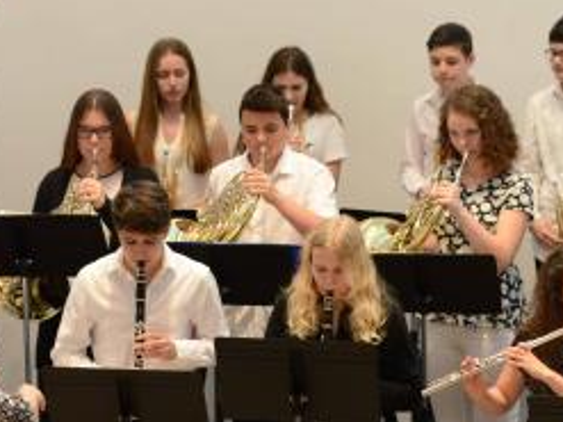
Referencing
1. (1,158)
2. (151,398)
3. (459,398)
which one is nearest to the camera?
(151,398)

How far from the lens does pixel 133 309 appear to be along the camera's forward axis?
12961mm

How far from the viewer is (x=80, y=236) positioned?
1389 cm

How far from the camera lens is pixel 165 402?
12.1 metres

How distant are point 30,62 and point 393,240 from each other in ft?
14.9

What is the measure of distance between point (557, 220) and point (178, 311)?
317 cm

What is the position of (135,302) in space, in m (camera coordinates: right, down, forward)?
(-0.47, 0.30, 12.89)

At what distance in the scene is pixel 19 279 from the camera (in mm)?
15273

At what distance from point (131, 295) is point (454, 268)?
1.15 m

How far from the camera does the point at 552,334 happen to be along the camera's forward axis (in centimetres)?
1210

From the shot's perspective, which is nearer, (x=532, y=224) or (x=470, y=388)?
(x=470, y=388)

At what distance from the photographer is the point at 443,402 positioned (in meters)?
14.5

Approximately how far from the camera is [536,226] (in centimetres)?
1533

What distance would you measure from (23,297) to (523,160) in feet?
9.28

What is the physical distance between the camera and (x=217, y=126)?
634 inches

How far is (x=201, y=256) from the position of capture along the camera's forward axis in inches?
542

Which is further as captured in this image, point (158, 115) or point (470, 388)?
point (158, 115)

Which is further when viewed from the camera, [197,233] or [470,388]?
[197,233]

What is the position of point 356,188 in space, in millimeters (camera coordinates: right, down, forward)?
(350, -106, 18557)

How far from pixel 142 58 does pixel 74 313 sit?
5.77 m

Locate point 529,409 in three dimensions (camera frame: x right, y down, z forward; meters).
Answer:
(0.73, 0.58, 11.69)

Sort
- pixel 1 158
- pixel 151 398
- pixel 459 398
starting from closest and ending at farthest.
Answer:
pixel 151 398, pixel 459 398, pixel 1 158

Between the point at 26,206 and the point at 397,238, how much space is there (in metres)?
4.75
